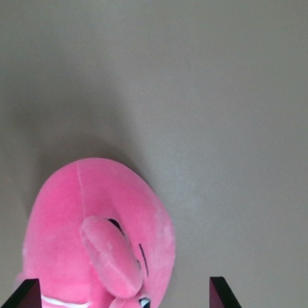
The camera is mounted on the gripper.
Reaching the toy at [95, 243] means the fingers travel 24 mm to the left, 8 mm up and 41 mm forward.
